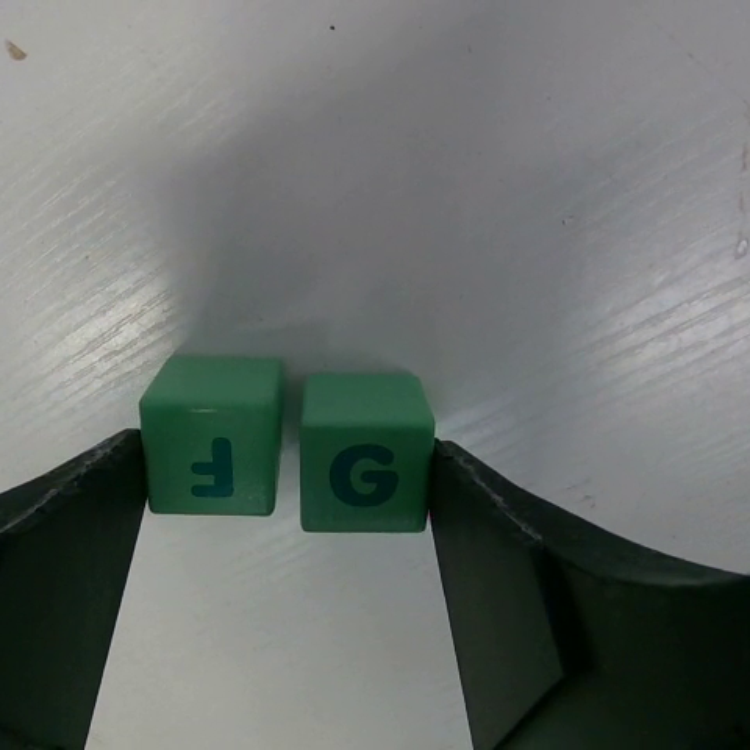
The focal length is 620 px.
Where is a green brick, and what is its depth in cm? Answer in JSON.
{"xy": [210, 410], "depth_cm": 13.0}
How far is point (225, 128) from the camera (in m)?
0.139
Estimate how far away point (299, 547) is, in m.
0.181
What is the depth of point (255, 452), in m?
0.133
